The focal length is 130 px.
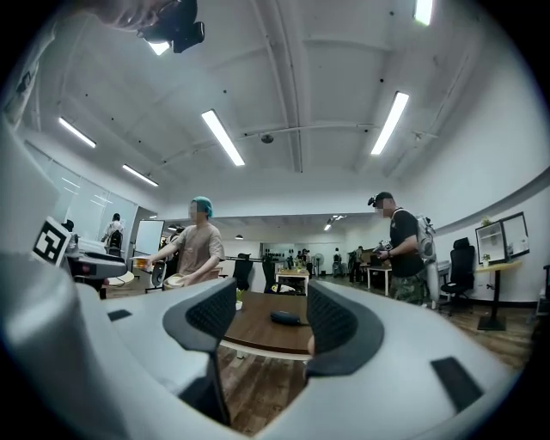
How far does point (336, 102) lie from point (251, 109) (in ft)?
4.99

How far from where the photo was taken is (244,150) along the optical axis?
9.955ft

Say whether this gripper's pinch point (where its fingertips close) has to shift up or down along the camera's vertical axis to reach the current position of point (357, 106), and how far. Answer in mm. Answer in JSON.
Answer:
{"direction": "up", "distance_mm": 1950}

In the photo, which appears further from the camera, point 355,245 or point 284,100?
point 355,245

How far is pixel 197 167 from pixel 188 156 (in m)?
0.50

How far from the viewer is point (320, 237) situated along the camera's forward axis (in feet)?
18.09

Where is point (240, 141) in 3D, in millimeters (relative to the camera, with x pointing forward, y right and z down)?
(2747, -764, -1759)

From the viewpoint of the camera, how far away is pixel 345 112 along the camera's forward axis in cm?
176.2

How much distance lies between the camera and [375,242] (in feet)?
14.04

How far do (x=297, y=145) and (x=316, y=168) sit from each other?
1036 millimetres

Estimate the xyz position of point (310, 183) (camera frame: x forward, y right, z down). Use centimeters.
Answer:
(327.8, 99.5, -86.5)

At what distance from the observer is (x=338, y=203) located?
2.97 metres

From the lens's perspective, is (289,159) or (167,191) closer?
(289,159)

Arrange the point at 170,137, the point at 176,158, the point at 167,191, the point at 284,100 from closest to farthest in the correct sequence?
the point at 284,100
the point at 170,137
the point at 176,158
the point at 167,191

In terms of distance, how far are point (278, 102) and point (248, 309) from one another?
284.2cm

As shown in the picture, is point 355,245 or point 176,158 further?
point 355,245

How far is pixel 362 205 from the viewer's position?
2803 millimetres

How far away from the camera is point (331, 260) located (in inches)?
207.21

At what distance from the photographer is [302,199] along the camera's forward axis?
10.501ft

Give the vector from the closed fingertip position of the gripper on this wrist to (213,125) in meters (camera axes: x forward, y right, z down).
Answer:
(1.438, -0.846, -1.369)

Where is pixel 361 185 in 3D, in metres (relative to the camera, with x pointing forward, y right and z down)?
(2.947, 2.306, -0.811)

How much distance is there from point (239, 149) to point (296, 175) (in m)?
1.65

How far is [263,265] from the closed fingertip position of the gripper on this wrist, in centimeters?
250.3

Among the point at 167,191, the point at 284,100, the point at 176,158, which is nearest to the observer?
the point at 284,100

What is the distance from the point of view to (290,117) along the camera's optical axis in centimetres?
203.4

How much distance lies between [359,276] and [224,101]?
7.21 m

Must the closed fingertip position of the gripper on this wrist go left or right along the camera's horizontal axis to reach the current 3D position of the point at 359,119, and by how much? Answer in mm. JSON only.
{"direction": "right", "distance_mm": 1624}
